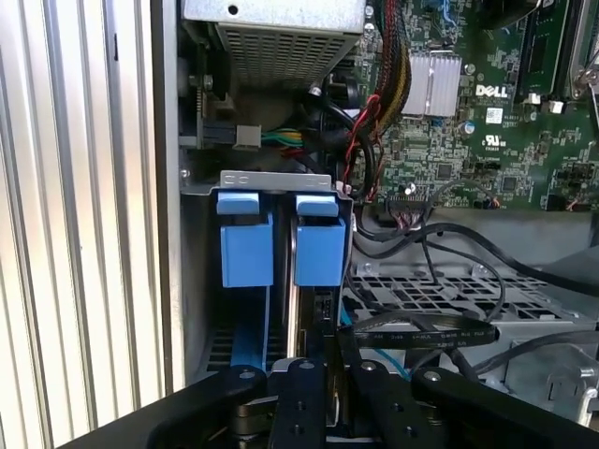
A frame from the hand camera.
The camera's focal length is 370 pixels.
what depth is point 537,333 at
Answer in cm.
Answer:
about 23.7 centimetres
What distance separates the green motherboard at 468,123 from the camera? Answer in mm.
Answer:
about 281 millimetres
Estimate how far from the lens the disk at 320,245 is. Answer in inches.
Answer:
about 6.0 inches
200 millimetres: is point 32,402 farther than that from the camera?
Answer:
yes
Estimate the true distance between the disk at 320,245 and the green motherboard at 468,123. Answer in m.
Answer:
about 0.197 metres
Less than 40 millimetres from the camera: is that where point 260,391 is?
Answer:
no
